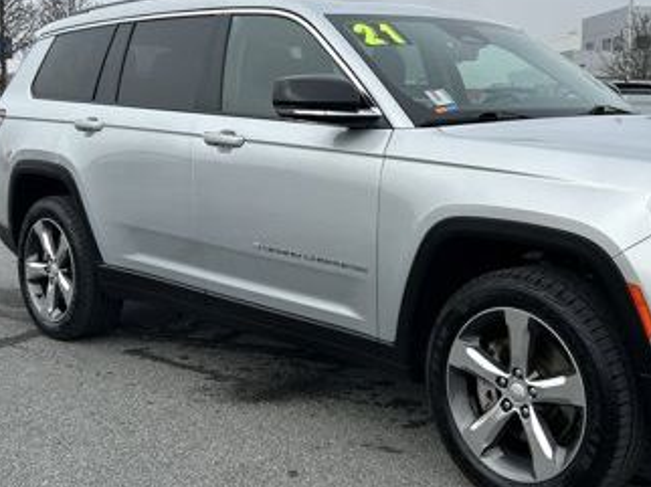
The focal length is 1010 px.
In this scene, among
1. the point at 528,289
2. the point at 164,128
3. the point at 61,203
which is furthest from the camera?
the point at 61,203

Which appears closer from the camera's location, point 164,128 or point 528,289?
point 528,289

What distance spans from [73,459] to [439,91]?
201 centimetres

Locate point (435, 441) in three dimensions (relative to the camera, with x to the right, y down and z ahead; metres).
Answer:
(0.44, 0.80, 4.06)

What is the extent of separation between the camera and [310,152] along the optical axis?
4.00m

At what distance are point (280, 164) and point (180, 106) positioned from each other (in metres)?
0.87

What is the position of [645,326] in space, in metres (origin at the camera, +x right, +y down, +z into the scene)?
(0.96, 0.25, 2.95)

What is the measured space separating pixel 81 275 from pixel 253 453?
191 cm

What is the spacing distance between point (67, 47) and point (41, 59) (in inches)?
11.5

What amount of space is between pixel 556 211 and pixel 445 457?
4.04 feet

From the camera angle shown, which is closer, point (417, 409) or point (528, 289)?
point (528, 289)

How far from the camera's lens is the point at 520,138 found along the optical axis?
3.48m

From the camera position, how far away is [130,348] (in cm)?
560

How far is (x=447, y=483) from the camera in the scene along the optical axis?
364 cm

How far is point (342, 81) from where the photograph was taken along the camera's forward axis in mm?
3659

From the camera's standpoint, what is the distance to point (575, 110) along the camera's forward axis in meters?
4.17

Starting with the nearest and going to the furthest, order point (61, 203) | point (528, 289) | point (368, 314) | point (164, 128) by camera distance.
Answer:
point (528, 289)
point (368, 314)
point (164, 128)
point (61, 203)

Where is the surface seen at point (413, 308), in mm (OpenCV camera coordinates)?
(320, 235, 3660)

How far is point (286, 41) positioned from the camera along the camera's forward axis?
14.2ft

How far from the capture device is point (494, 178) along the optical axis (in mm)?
3345

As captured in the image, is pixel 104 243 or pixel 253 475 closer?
pixel 253 475

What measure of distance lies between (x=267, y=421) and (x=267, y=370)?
0.76 m

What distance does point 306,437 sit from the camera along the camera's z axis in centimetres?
416
